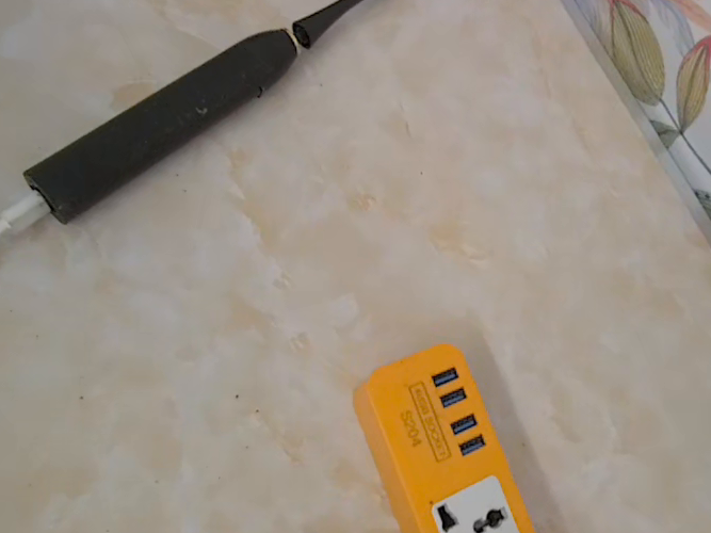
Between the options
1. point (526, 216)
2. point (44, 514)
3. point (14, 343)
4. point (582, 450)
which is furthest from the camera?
point (526, 216)

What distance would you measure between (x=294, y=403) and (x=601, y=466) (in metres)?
0.161

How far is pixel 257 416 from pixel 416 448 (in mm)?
74

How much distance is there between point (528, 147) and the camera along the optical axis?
412mm

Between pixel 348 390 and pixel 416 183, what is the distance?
0.112m

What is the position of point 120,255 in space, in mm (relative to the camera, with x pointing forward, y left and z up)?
(348, 99, 3)

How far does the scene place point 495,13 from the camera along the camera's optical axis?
440 millimetres

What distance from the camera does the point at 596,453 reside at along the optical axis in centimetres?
35.6

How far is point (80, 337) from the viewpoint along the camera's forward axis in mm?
333

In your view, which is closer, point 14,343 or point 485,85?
point 14,343

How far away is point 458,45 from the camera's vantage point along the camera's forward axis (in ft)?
1.396

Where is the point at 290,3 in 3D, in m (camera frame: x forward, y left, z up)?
(0.411, 0.029, 0.129)

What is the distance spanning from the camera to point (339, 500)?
1.070 feet

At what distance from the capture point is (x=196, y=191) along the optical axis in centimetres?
36.4

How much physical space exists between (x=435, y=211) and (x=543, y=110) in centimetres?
9.9

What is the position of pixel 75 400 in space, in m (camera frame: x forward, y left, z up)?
(0.323, 0.111, -0.053)

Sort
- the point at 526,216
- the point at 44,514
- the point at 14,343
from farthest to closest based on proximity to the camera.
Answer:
1. the point at 526,216
2. the point at 14,343
3. the point at 44,514

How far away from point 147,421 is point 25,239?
8.9 cm

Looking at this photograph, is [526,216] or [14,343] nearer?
[14,343]

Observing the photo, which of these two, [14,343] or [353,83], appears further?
[353,83]

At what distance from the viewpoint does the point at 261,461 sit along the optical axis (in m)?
0.327

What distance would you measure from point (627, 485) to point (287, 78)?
0.267 m

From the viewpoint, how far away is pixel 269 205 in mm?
369
